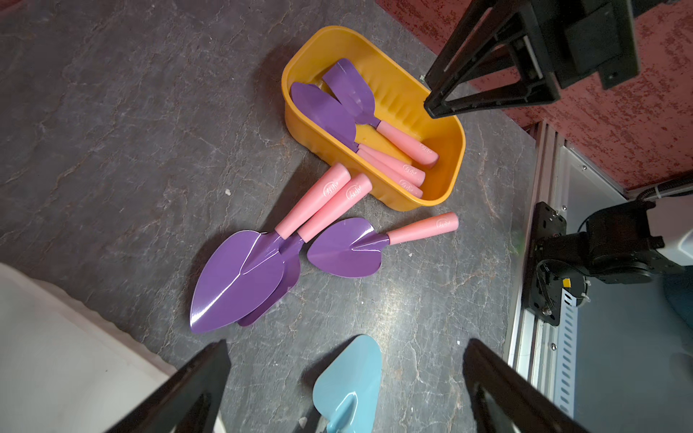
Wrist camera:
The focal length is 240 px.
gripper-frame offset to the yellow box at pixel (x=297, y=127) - Left: 6 centimetres, up: 4 centimetres, forward: 24 centimetres
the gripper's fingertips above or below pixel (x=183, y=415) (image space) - Above
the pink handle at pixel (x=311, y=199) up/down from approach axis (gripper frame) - Down: 2 centimetres
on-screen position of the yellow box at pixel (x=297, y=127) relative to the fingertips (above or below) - Above
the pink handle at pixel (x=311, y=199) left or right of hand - Left
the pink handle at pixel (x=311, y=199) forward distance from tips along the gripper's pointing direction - 19 centimetres
